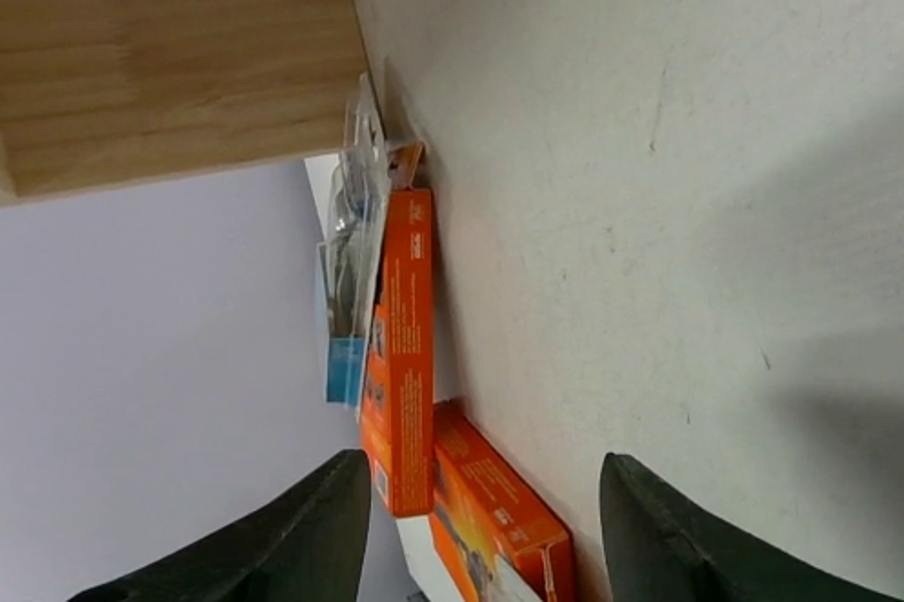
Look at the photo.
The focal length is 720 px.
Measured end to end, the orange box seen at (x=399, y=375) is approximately 0.17 m.
